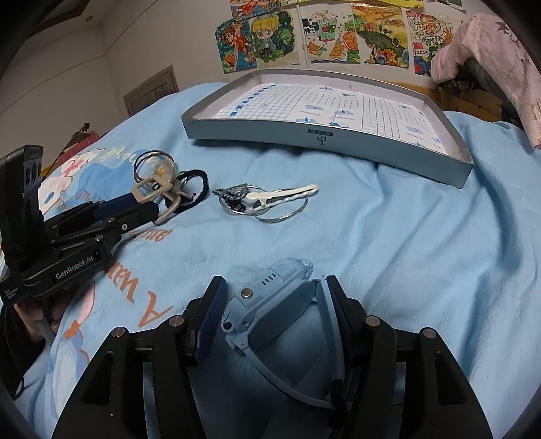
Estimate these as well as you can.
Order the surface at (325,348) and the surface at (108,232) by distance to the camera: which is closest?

The surface at (325,348).

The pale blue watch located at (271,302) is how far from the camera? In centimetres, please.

9.0 cm.

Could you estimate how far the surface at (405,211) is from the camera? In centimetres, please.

12.7 cm.

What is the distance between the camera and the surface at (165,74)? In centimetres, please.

111.9 cm.

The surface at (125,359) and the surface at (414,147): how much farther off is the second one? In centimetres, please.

9.0 cm.

